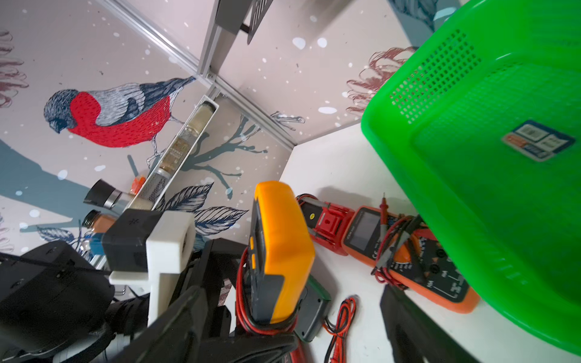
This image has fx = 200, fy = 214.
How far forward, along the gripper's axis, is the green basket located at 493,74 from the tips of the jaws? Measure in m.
0.299 m forward.
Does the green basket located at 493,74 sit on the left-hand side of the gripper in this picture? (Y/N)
N
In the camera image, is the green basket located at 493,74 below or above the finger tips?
The green basket located at 493,74 appears above the finger tips in the camera image.
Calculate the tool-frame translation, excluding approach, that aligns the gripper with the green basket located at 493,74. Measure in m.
Go 0.318 m right and 0.083 m up.
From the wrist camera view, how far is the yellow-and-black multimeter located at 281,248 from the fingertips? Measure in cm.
2.7 cm away.
